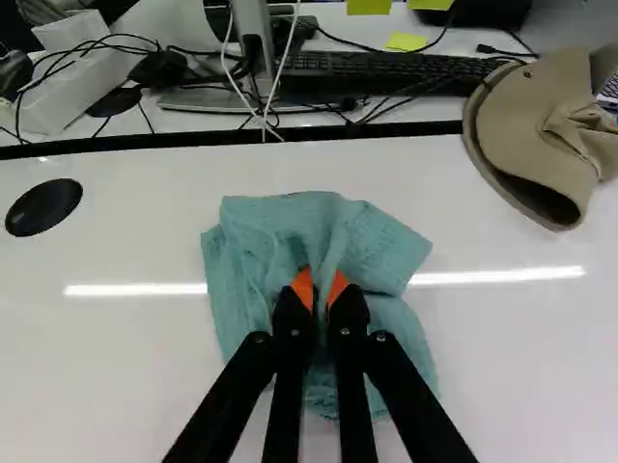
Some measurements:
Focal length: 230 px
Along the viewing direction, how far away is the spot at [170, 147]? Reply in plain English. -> Measured from the camera, the spot at [170, 147] is 33.6 centimetres away.
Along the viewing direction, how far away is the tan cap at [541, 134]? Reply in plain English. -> Measured from the camera, the tan cap at [541, 134] is 30.1 centimetres away.
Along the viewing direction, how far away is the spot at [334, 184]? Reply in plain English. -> Measured from the camera, the spot at [334, 184] is 28.4 centimetres away.
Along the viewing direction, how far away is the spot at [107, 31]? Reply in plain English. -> Measured from the camera, the spot at [107, 31] is 38.6 centimetres away.
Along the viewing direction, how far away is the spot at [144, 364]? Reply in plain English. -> Measured from the camera, the spot at [144, 364] is 17.9 centimetres away.
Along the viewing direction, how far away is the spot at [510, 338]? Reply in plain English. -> Measured from the camera, the spot at [510, 338] is 19.2 centimetres away.
